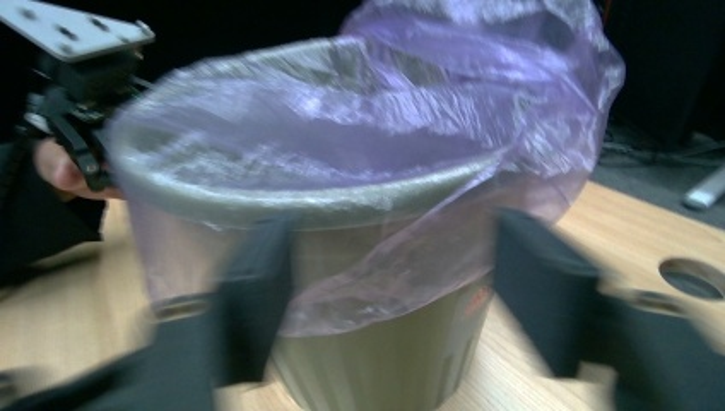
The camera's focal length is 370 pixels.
camera proximity the point at (414, 319) vs the point at (705, 112): the point at (414, 319)
the point at (448, 379) depth value: 23 cm
nearest to cam (the point at (597, 214)|the point at (701, 303)): the point at (701, 303)
viewer distance to the point at (607, 256): 34 cm
the point at (517, 307) z distance from camera: 8 cm
